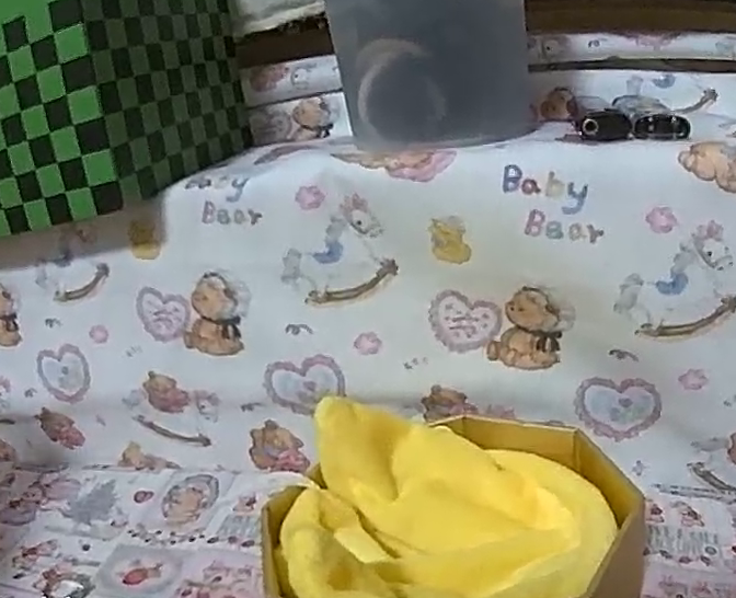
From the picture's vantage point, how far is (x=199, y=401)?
30.1 centimetres

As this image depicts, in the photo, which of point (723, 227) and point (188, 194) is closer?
point (723, 227)

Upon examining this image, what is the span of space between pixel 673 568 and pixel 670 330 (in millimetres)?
87

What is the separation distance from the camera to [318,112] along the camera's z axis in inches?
13.92

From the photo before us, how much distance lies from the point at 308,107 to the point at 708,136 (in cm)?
20.7

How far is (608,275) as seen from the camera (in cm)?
22.9

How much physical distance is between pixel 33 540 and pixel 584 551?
0.816ft

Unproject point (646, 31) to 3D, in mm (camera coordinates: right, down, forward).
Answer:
(141, -145, 310)

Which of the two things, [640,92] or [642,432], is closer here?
[642,432]

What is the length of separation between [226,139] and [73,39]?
118mm

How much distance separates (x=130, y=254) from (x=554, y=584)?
0.217 metres

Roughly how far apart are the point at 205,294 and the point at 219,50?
0.450 ft

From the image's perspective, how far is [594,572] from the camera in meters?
0.173

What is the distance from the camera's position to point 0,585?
247mm

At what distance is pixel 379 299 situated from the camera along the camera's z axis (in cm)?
26.7

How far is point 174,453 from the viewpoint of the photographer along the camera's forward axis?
1.065 ft

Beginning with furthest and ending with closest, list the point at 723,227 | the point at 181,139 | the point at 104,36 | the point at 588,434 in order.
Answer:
the point at 181,139, the point at 588,434, the point at 104,36, the point at 723,227

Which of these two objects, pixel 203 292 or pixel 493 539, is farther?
pixel 203 292

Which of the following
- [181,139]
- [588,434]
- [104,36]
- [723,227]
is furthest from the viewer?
[181,139]

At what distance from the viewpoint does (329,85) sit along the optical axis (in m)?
0.348

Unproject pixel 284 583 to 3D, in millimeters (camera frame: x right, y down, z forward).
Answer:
(-26, 84, 187)

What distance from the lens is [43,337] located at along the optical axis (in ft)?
1.022

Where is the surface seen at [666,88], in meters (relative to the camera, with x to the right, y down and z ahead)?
(0.145, -0.110, 0.299)
